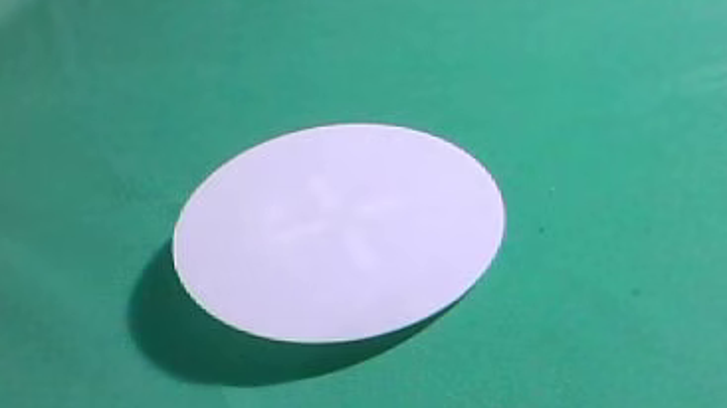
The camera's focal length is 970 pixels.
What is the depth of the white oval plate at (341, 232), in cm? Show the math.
Physical size ≈ 11.9 cm
Edge pixels: (172, 254), (506, 212)
Apparent size = √((506 - 172)² + (254 - 212)²) = 337 px
Distance = focal length × physical size / apparent size = 970 × 11.9 / 337 = 34.3 cm
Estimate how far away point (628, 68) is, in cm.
40.8
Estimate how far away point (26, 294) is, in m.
0.364
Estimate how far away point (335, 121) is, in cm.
41.9
